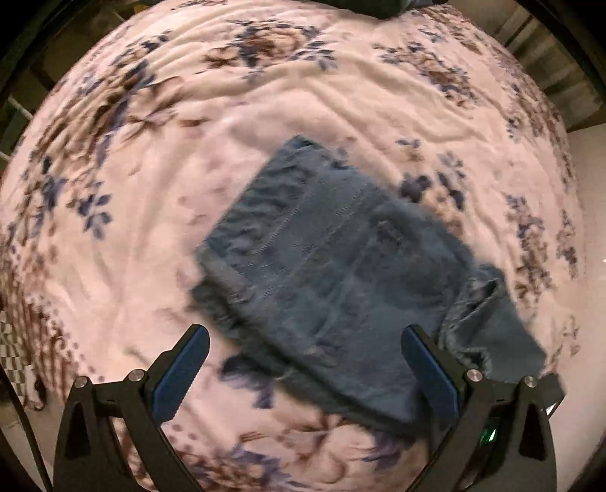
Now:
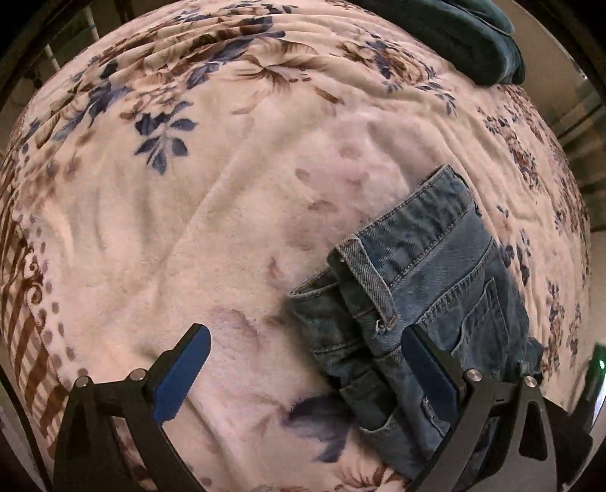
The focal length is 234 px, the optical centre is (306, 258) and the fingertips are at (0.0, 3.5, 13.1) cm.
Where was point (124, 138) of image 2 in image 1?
[75, 222]
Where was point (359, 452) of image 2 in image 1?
[289, 398]
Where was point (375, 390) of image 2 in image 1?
[264, 346]
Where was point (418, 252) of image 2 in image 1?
[261, 233]
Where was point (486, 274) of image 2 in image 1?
[371, 221]
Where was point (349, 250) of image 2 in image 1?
[201, 254]
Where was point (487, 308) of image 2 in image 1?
[385, 251]
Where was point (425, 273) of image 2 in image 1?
[277, 246]
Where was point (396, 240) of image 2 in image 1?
[238, 231]
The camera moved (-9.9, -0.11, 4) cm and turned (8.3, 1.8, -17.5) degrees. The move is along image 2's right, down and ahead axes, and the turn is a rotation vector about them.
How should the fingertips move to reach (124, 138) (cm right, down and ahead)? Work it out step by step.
Match in image 1: (75, 222)
Lens distortion: too large to triangulate
Depth by eye ≈ 11.7 cm
Right of the camera ≈ -13.6 cm
Down from the camera ≈ -9.0 cm
From the fingertips = (right, down, depth) - fingertips = (-13.6, -9.0, 11.7) - (0.0, 3.5, 13.1) = (-13.6, -12.5, -1.4) cm
Would the fingertips close on that exact spot? no
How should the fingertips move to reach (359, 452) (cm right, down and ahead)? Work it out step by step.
Match in image 1: (289, 398)
Lens distortion: too large to triangulate
Depth by eye ≈ 12.2 cm
Right of the camera ≈ 3.8 cm
Down from the camera ≈ 13.9 cm
From the fingertips = (right, down, depth) - fingertips = (3.8, 13.9, 12.2) - (0.0, 3.5, 13.1) = (3.8, 10.4, -0.9) cm
Would the fingertips close on that exact spot? no
